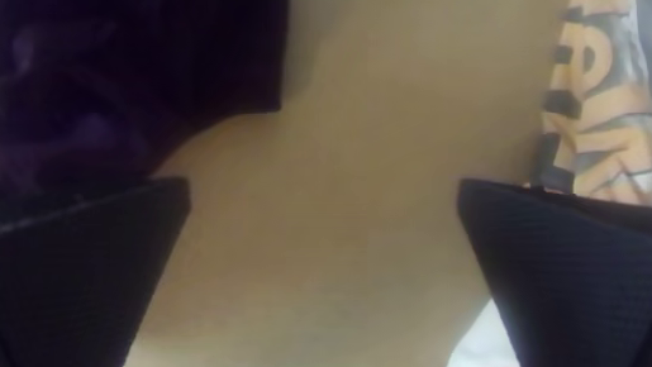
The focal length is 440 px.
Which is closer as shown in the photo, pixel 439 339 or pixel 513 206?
pixel 513 206

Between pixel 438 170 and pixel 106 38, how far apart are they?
0.612ft

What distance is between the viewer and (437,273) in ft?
0.797

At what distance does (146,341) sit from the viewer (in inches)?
9.80

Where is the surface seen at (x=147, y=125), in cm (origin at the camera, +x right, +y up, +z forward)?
(-9.2, 2.6, 21.0)

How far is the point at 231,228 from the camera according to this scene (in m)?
0.243

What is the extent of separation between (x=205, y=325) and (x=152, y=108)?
0.433 ft

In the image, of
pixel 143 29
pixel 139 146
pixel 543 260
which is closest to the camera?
pixel 543 260

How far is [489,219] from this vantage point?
0.313 ft

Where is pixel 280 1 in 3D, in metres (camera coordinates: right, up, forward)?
(-0.024, 0.093, 0.211)

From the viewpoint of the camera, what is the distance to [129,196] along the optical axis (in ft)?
0.260

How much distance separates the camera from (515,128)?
0.777 ft

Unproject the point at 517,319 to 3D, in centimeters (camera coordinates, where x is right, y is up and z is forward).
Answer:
(4.1, -3.2, 8.8)

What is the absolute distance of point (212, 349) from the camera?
0.248 m

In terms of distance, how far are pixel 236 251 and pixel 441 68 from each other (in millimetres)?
156

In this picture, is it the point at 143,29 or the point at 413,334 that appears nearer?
the point at 143,29

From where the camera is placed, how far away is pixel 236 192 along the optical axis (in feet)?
0.791

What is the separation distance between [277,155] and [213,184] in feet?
0.133

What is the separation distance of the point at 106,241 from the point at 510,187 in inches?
3.17

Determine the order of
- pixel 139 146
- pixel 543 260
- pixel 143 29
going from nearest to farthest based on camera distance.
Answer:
pixel 543 260
pixel 143 29
pixel 139 146

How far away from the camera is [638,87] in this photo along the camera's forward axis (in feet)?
0.609

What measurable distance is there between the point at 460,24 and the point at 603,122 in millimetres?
101

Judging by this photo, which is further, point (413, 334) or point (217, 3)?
point (413, 334)
